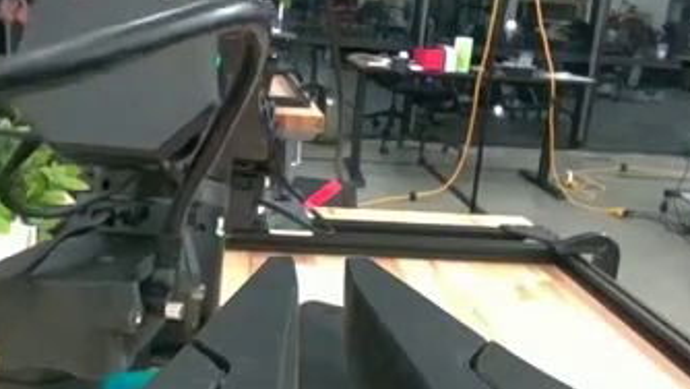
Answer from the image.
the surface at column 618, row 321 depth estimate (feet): 2
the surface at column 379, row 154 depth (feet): 14
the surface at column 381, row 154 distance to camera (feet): 14
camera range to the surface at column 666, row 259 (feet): 11
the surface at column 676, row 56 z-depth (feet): 15
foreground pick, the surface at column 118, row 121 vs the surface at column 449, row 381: surface at column 449, row 381
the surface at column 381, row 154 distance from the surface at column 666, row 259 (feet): 6
